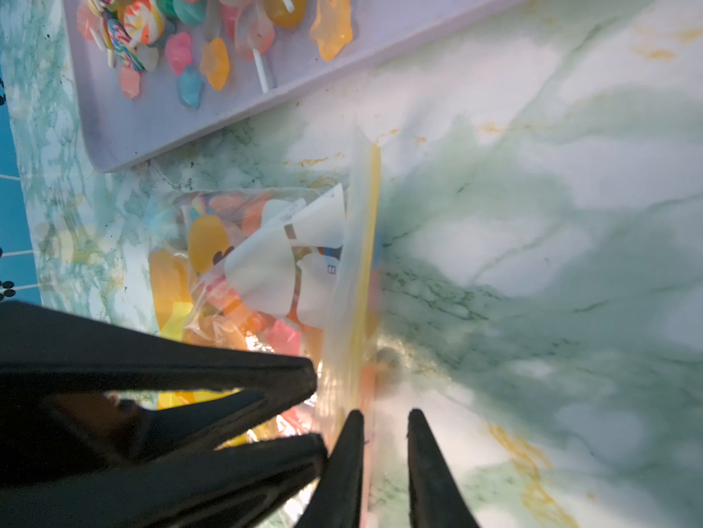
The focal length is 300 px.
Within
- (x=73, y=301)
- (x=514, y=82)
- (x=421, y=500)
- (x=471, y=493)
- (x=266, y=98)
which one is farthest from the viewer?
(x=73, y=301)

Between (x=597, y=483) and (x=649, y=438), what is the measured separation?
0.84 inches

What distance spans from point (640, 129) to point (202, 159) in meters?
0.210

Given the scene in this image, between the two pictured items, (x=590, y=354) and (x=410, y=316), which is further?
(x=410, y=316)

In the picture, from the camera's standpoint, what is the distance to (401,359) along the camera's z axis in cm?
12.4

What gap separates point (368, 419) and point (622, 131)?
13.6cm

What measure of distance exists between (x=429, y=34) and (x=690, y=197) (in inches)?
3.46

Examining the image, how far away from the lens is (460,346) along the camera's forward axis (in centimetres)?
10.8

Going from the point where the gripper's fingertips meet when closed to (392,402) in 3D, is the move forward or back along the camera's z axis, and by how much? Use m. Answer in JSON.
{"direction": "forward", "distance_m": 0.033}

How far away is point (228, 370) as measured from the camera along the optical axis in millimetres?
87

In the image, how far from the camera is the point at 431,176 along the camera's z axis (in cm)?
10.7

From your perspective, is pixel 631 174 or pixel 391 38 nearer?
pixel 631 174

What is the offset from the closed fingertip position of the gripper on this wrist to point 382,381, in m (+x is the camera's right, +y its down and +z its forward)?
(0.005, 0.000, 0.035)

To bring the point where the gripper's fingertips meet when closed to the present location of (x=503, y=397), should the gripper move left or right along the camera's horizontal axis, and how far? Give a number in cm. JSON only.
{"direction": "right", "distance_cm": 4.5}

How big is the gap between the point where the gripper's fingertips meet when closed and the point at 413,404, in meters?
0.033

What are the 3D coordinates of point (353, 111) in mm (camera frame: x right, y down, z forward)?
(2, -60, 123)

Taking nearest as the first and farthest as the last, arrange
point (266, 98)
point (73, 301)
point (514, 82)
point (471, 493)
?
point (514, 82)
point (471, 493)
point (266, 98)
point (73, 301)

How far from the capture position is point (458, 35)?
95 millimetres

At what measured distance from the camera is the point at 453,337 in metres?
0.109

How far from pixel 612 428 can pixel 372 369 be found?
8.5cm

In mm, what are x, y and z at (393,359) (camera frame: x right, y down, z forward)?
(19, 38, 126)

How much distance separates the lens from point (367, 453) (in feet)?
0.460

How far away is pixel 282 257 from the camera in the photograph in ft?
0.405

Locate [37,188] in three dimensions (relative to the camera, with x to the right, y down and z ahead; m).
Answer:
(-0.419, -0.095, 0.434)

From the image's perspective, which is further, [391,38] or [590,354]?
[391,38]

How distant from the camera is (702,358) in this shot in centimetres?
7.0

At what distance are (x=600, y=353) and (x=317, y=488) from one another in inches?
3.40
